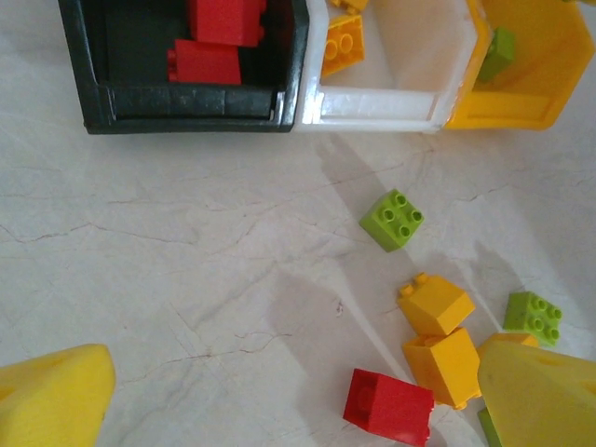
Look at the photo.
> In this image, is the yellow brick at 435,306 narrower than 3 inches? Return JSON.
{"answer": true}
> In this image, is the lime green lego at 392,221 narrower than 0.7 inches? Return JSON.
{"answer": false}
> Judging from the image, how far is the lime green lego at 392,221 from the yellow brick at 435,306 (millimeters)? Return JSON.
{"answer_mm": 63}
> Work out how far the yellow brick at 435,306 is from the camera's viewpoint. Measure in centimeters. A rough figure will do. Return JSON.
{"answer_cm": 24}
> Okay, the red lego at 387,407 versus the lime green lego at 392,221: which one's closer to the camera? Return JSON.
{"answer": "red lego"}
